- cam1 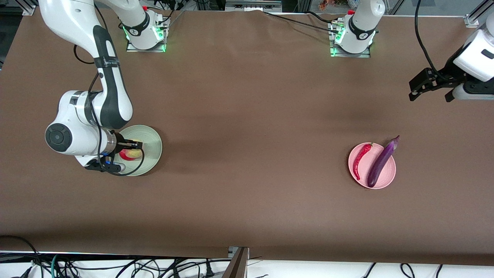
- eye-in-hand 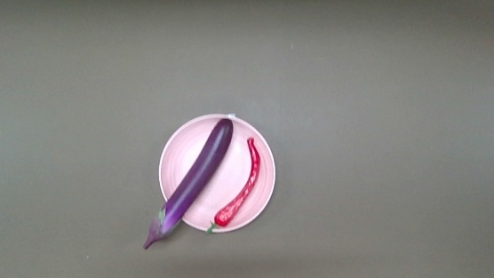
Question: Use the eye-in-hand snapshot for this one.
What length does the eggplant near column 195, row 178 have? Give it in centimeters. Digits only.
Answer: 23.9

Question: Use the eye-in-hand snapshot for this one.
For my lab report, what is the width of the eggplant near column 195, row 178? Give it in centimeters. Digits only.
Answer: 3.6

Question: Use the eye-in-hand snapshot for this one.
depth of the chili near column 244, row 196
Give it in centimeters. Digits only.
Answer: 59.1

